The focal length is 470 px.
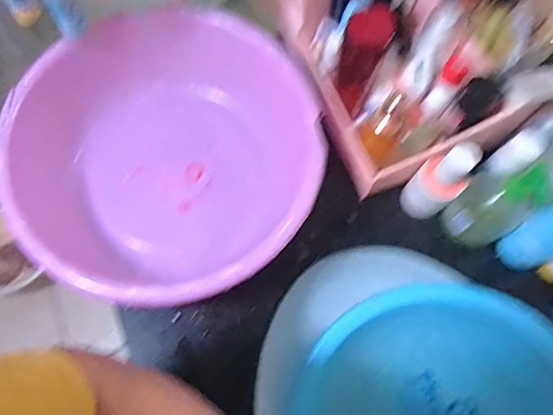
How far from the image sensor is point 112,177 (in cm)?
59.5

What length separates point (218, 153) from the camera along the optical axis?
0.600m

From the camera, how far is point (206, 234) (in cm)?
57.0

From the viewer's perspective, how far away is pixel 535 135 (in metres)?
0.521

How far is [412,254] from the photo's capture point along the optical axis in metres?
0.593

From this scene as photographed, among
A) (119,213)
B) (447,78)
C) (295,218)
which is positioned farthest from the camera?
(119,213)

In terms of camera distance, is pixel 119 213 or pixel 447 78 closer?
pixel 447 78

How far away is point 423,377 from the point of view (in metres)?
0.620

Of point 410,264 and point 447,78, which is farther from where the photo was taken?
point 410,264

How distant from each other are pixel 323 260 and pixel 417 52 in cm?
25.9

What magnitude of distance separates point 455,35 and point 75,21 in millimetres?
404

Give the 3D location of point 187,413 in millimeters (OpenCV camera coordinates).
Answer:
(-56, 131, 300)

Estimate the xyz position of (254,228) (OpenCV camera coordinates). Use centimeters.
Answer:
(-2.7, 2.4, 56.5)

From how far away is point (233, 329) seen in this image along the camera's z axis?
21.23 inches

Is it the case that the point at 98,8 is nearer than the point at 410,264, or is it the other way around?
the point at 98,8

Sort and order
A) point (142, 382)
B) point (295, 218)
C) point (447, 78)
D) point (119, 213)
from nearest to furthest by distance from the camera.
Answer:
point (142, 382)
point (295, 218)
point (447, 78)
point (119, 213)

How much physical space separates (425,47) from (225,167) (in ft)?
0.875

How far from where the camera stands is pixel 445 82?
52.2 cm

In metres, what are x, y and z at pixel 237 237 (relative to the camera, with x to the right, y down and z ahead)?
(-0.047, 0.035, 0.566)

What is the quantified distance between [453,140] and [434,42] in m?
0.108

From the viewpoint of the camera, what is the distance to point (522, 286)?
1.892ft

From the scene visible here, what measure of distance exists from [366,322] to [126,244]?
11.93 inches

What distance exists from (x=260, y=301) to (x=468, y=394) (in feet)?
0.937
